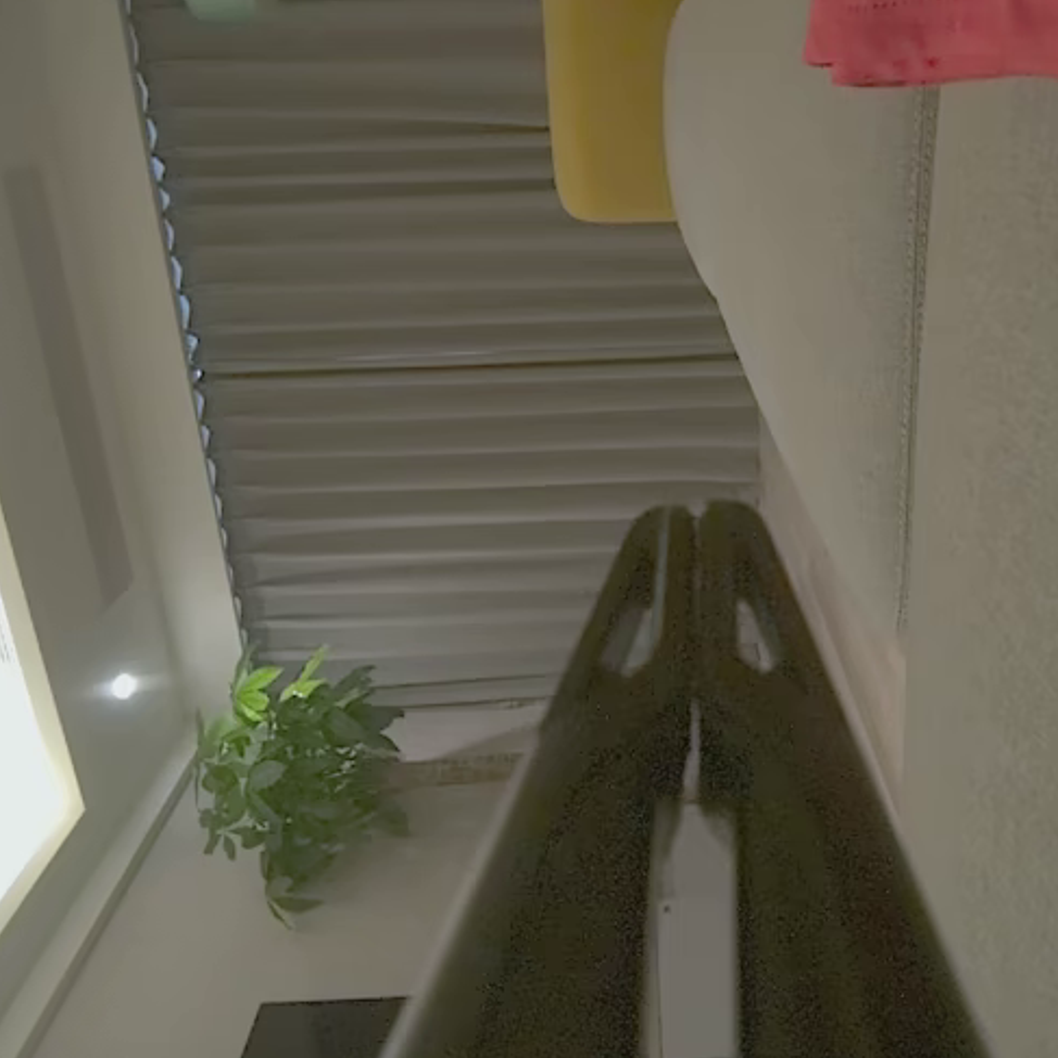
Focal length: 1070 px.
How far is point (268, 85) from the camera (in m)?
3.568
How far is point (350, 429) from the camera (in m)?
3.997
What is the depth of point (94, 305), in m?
3.659
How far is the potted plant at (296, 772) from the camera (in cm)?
364.2
